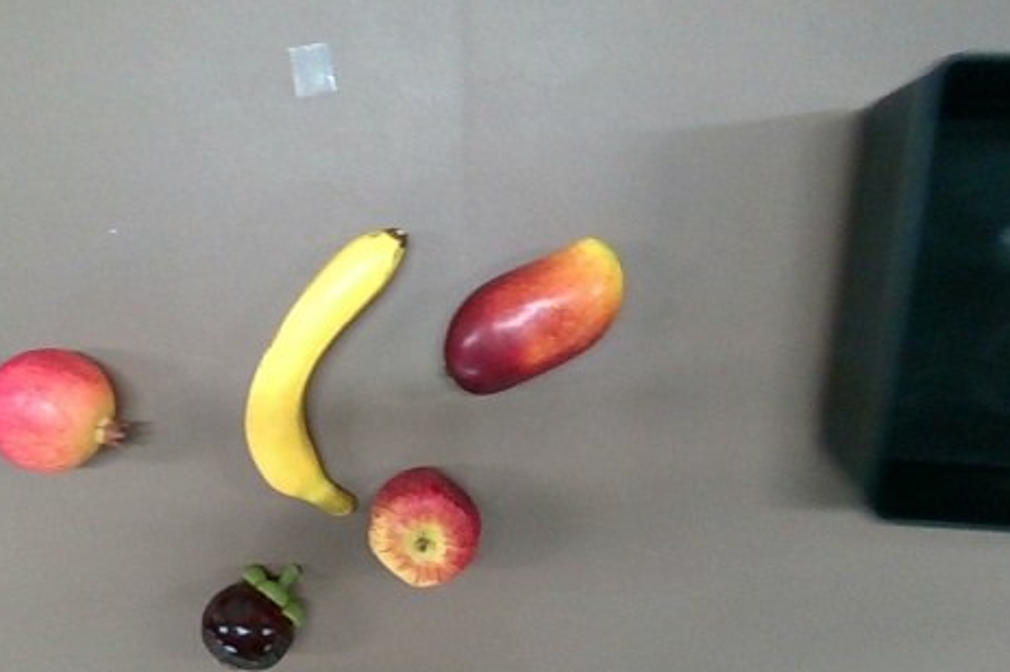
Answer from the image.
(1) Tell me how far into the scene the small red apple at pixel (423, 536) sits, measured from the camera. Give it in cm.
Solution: Looks like 51.3 cm.
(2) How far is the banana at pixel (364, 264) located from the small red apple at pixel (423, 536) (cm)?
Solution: Around 16.8 cm.
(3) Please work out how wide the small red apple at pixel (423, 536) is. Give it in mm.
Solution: Best guess: 71 mm.
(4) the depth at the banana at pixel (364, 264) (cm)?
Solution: The camera is 50.7 cm from the banana at pixel (364, 264).
